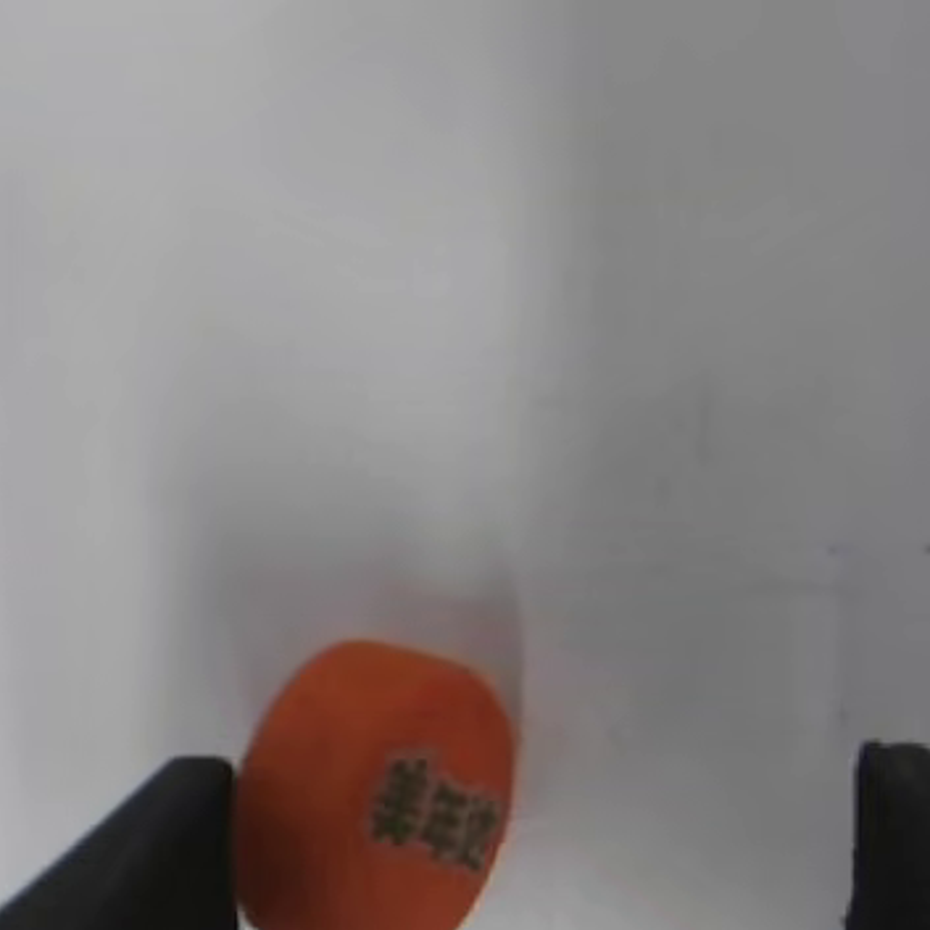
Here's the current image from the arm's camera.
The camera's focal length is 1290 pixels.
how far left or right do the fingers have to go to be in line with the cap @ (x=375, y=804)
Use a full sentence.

The lateral offset of the cap @ (x=375, y=804) from the gripper fingertips is 1.5 cm left.

